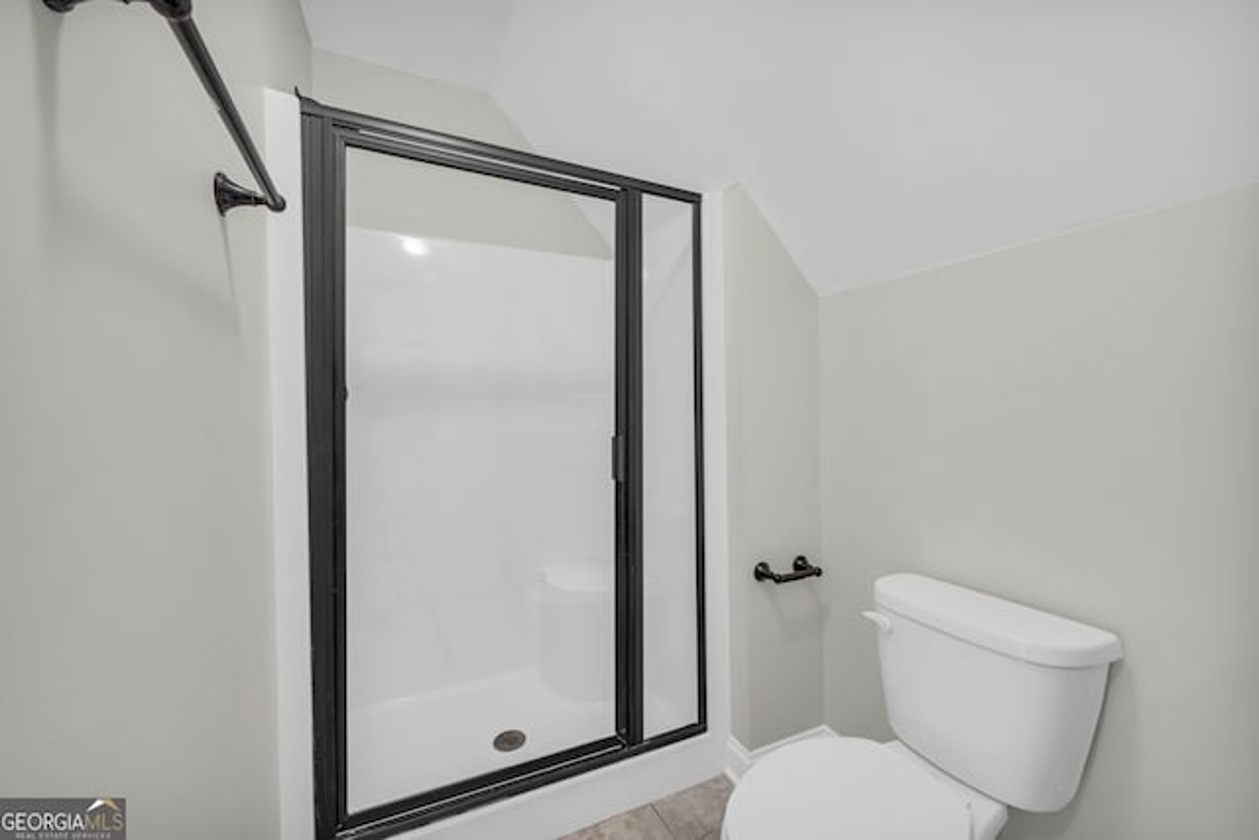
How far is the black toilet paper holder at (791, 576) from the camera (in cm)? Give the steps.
Endpoints: (754, 578), (820, 567)
Real span ≈ 20.9 cm
Span in pixels = √((820 - 754)² + (578 - 567)²) = 67 px
Focal length ≈ 510 px
Depth = focal length · real span / span in pixels = 510 · 20.9 / 67 = 159.1 cm
